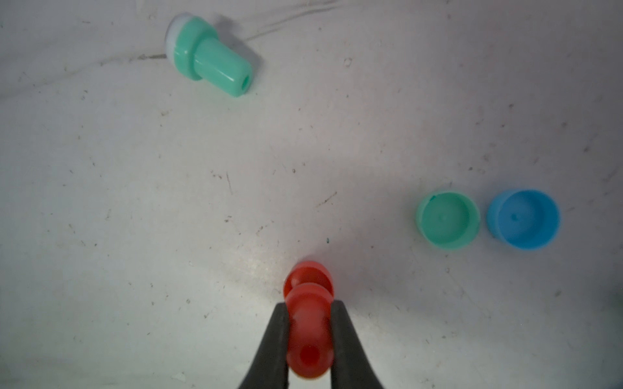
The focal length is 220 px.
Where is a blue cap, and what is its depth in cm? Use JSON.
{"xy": [523, 219], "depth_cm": 10.4}
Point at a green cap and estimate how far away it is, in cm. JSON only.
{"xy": [448, 220], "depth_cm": 10.9}
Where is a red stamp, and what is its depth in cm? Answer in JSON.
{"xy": [308, 339], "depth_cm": 7.2}
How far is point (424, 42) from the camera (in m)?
0.108
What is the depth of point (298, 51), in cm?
11.5
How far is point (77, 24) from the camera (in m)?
0.131
